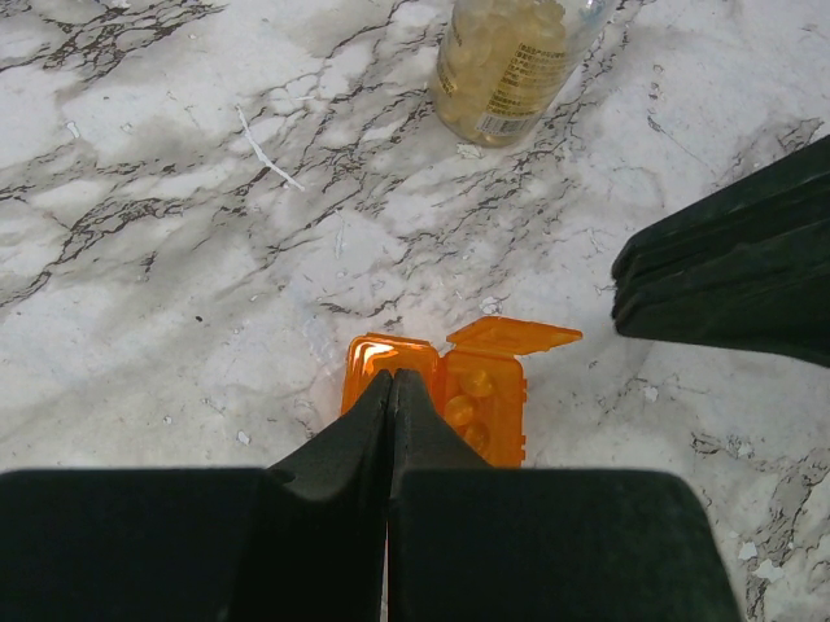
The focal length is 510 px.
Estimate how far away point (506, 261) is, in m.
0.20
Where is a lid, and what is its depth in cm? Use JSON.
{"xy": [499, 336], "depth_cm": 14.6}
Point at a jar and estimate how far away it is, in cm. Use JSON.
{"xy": [509, 55], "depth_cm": 16.9}
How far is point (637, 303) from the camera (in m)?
0.08
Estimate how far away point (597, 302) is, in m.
0.20
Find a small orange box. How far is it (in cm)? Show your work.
Location: (476, 385)
Endpoints: (360, 336), (525, 394)
Apparent size = √((525 − 360)² + (394 − 336)²) = 175 px
Physical size ≈ 5.6 cm
Distance from the camera = focal length × physical size ÷ apparent size = 510 × 5.6 ÷ 175 = 16.3 cm
